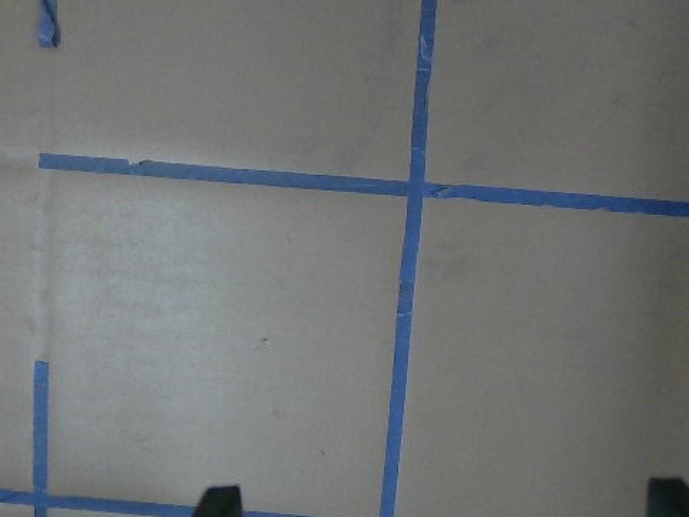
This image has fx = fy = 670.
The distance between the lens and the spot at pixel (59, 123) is 45.0 centimetres.
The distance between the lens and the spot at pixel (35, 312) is 46.9 centimetres.
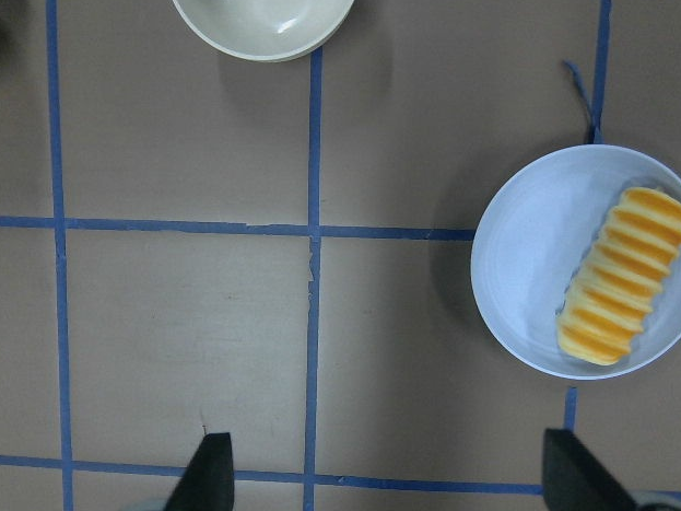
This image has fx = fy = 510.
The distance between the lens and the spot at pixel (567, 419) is 46.8 centimetres.
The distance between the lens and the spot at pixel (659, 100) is 43.2 centimetres.
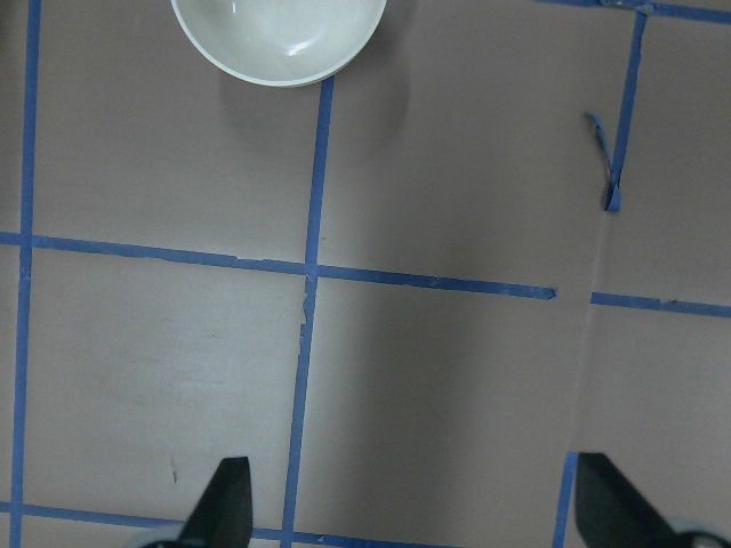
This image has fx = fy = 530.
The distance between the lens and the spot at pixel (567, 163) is 43.4 centimetres.
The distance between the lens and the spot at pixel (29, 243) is 43.9 centimetres.
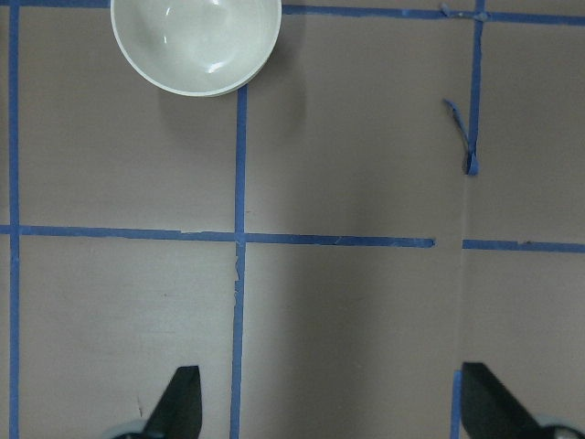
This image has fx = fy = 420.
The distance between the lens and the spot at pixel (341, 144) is 44.5 centimetres.
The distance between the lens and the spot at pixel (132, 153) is 44.4 centimetres.
